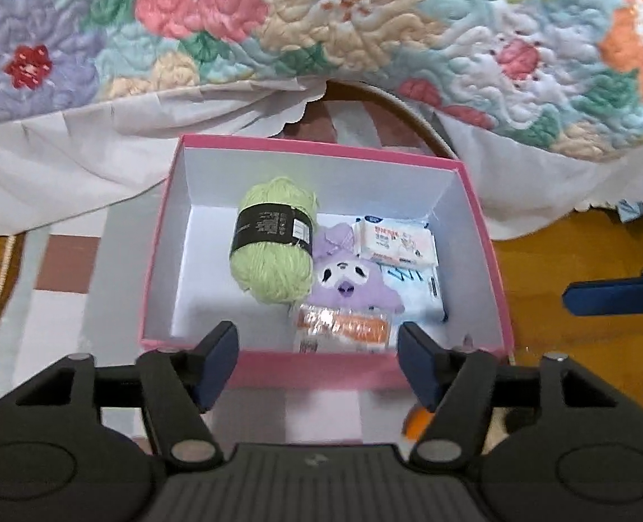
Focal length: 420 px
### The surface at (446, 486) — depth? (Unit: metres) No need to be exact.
approx. 0.05 metres

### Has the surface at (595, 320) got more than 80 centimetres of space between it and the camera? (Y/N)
N

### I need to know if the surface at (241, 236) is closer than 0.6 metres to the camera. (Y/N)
Y

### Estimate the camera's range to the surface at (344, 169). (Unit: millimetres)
approx. 408 millimetres

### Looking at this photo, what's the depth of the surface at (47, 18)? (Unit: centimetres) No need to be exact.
approx. 26 centimetres

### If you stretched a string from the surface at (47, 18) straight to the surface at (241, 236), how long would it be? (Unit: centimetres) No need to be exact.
approx. 28 centimetres

